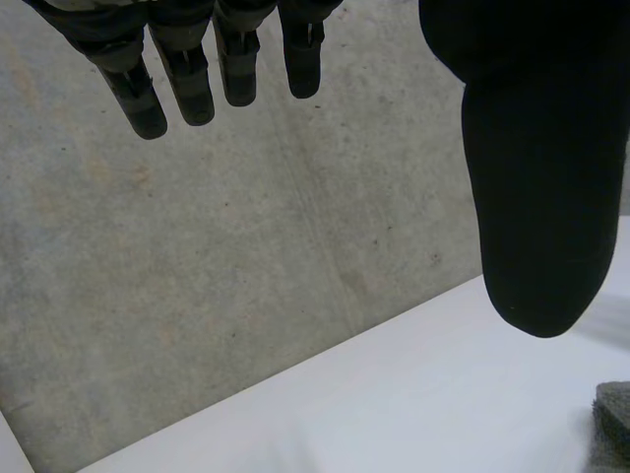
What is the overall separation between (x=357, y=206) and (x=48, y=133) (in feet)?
1.69

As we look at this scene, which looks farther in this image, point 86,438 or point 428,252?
point 428,252

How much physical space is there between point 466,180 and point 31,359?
2.734 ft

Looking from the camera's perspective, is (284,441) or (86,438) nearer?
(284,441)

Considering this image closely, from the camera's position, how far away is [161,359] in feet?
2.13

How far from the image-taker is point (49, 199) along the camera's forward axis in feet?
1.93

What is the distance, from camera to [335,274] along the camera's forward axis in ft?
2.37

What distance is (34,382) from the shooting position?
1.973 feet

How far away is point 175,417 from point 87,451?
0.14 m

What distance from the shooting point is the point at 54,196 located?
23.23 inches

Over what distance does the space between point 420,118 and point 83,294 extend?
0.67 m

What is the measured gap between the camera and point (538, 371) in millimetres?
458

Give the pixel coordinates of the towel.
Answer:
[615, 415]

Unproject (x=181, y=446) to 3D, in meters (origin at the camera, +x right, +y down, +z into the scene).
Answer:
(-0.206, 0.317, 0.587)

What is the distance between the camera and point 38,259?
0.59 meters

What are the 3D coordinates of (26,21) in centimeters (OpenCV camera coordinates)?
(-42.5, -32.1, 56.4)

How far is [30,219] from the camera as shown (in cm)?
58.4
